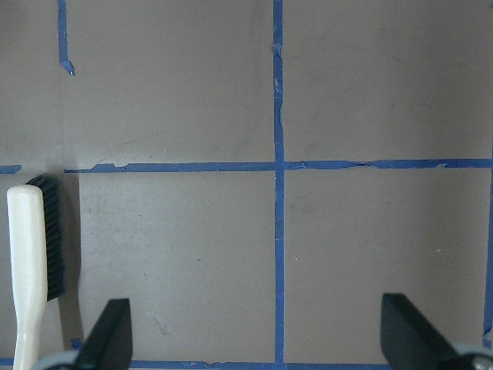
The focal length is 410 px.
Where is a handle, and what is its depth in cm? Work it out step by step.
Position in the image: (27, 223)
Edge pixels: (12, 277), (46, 276)
Size in pixels = √((46 − 12)² + (277 − 276)²) = 34 px
Real size ≈ 3.5 cm
Depth = focal length × real size / size in pixels = 410 × 3.5 / 34 = 42.2 cm
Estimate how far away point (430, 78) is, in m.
0.445
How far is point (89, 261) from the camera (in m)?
0.490
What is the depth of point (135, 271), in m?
0.488
